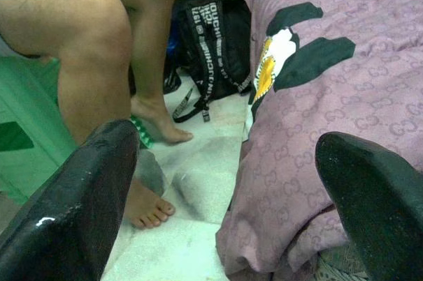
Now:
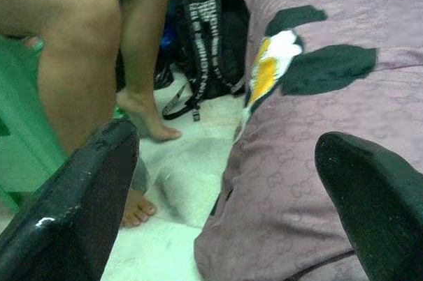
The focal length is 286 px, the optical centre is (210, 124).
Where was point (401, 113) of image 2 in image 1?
[394, 99]
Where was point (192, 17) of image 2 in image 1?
[195, 20]
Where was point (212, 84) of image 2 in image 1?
[219, 84]
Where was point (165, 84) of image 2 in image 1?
[173, 88]
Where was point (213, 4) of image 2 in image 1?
[214, 7]
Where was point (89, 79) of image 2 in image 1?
[105, 90]
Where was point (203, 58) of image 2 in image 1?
[208, 60]
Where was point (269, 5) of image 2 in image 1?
[269, 4]
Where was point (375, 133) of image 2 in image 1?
[371, 120]
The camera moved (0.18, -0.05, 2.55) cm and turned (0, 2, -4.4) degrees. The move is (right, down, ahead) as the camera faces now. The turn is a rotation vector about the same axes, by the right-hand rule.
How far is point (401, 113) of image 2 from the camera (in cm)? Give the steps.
Same point in image 1: (394, 99)
Lens distortion: small
Corrected for the turn = (394, 99) rotated by (0, -2, 4.4) degrees = (382, 113)
Disparity in x = 382 - 401 = -19 px
Pixels from centre = 382 - 210 = 172 px
Depth = (focal length · move right - pixels from centre · move ahead) / disparity = (286 · 0.18 - 172 · 2.55) / (-19) = (51.48 - 438.6) / (-19) = -387.12 / (-19) = 20.4 cm
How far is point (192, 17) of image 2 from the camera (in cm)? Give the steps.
Same point in image 1: (195, 20)
Lens distortion: small
Corrected for the turn = (195, 20) rotated by (0, -2, 4.4) degrees = (193, 19)
Disparity in y = 19 - 17 = 2 px, too small to triangulate
Depth ≈ 97.2 cm
